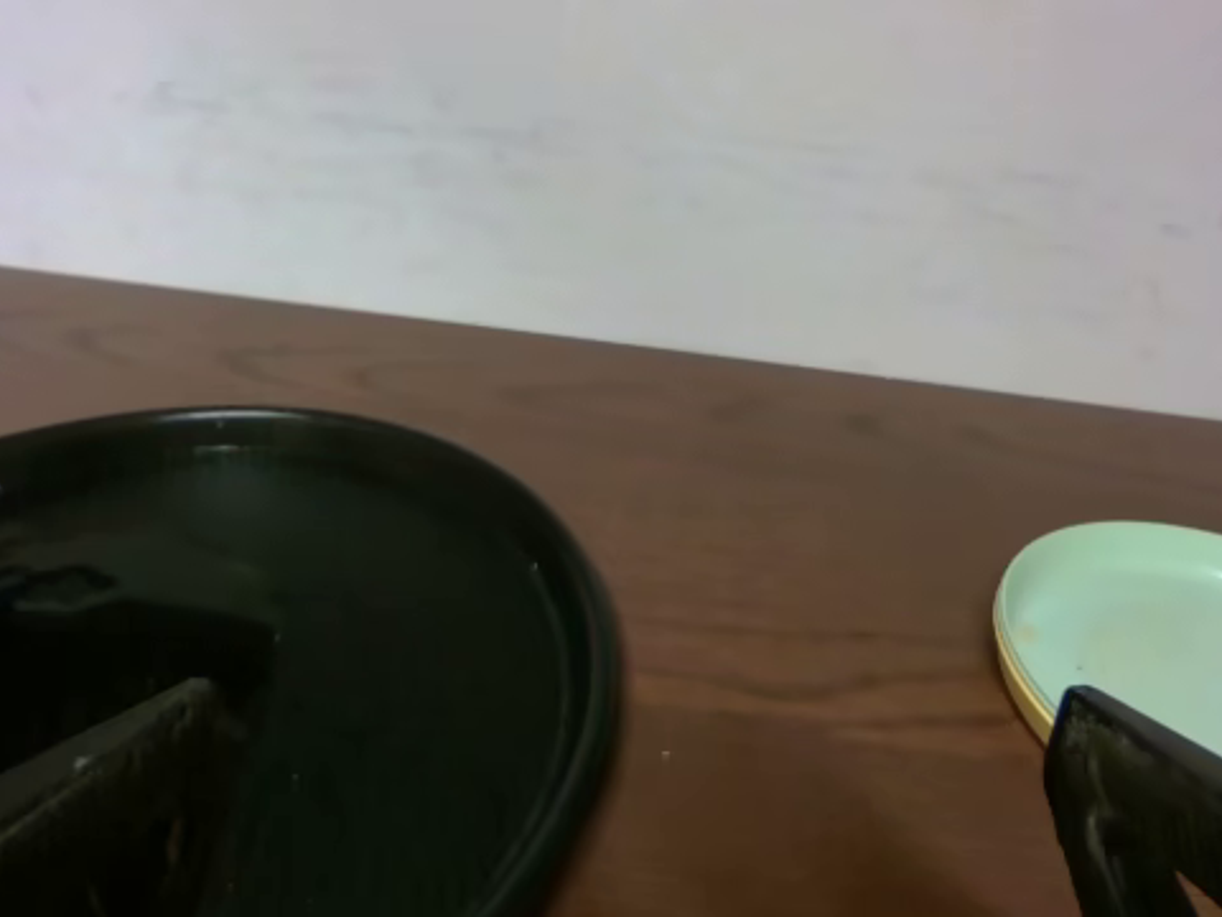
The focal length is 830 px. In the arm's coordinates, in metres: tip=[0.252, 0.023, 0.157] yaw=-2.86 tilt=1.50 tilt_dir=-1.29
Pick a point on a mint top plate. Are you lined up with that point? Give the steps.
Mint top plate: pixel (1210, 648)
Going straight down, the gripper lands: below the image
Error right in the image ≈ 0.264 m
Error up in the image ≈ 0.213 m
Image right, in the arm's axes = (cos(yaw), sin(yaw)) = (cos(-2.86), sin(-2.86)) = (-0.961, -0.278)
Image up, in the arm's axes = (-sin(yaw), cos(yaw)) = (0.278, -0.961)
Move = error right × image right + error up × image up = 0.264 × (-0.961, -0.278) + 0.213 × (0.278, -0.961) = (-0.194, -0.278) m
New position = tip + move = (0.252, 0.023) + (-0.194, -0.278) = (0.058, -0.255) m
Distance to move = √((-0.194)² + (-0.278)²) = 0.339 m
Lined up (within 0.02 m)? 0.339 ≥ 0.02, so no
